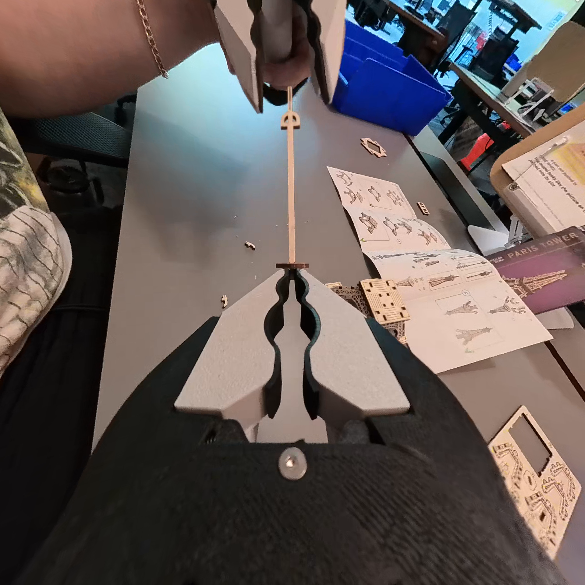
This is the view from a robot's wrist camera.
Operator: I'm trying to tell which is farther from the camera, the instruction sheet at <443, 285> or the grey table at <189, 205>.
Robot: instruction sheet
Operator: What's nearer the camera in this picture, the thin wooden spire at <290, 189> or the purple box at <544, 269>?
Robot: thin wooden spire
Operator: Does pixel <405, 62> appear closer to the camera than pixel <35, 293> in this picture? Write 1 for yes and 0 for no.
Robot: 0
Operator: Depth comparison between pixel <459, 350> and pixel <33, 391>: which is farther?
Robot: pixel <459, 350>
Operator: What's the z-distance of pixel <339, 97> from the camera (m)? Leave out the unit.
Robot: 0.522
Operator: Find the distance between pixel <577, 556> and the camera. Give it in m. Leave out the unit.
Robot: 0.228
